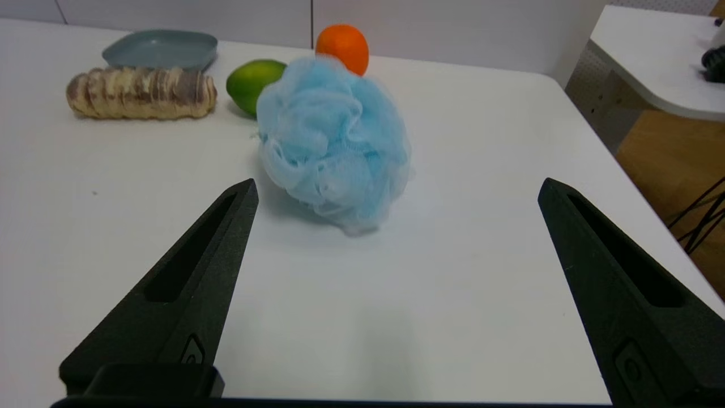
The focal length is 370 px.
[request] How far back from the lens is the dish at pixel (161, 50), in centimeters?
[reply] 54.0 centimetres
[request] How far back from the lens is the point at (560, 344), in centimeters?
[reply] 26.2 centimetres
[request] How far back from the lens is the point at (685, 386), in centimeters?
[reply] 6.2 centimetres
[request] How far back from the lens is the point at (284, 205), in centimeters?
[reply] 33.9 centimetres
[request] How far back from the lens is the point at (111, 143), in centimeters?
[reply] 38.3 centimetres
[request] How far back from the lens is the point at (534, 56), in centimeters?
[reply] 59.7 centimetres
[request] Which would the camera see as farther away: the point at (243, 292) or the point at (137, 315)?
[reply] The point at (243, 292)
